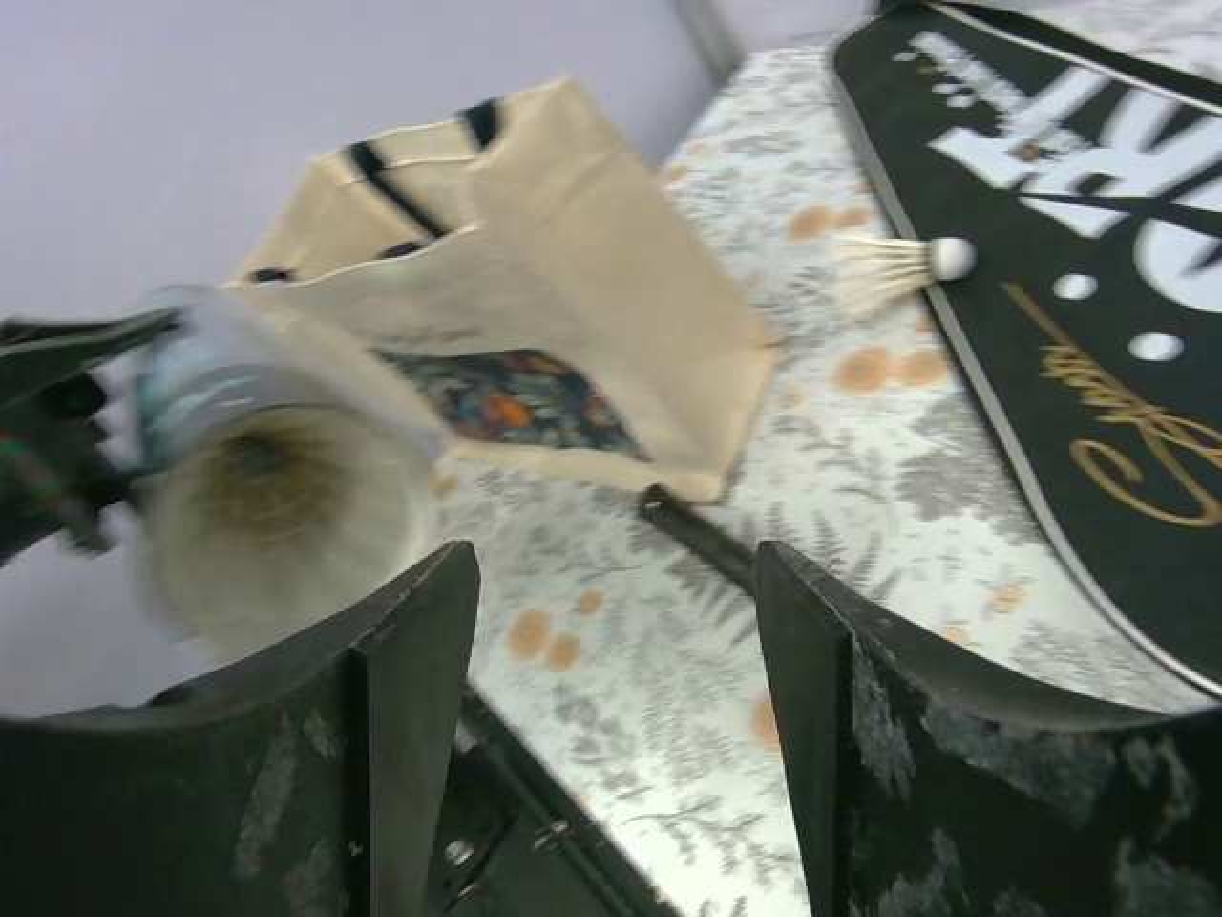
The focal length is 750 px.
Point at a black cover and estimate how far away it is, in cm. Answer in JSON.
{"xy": [1028, 142], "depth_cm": 51.3}
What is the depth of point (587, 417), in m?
0.554
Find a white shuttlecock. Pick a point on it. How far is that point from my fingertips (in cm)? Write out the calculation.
Where the fingertips would meet: at (609, 564), depth ≈ 14.9 cm
White shuttlecock: at (881, 272), depth ≈ 48.7 cm
Ahead = object depth − fingertip depth = 48.7 − 14.9 = 33.8 cm
Right of the fingertips ≈ 17.3 cm
Down from the fingertips ≈ -14.6 cm
Total distance = √(ahead² + right² + down²) = √(33.8² + 17.3² + (-14.6)²) = 40.7 cm
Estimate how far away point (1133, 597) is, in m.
0.328
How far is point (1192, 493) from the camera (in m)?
0.340
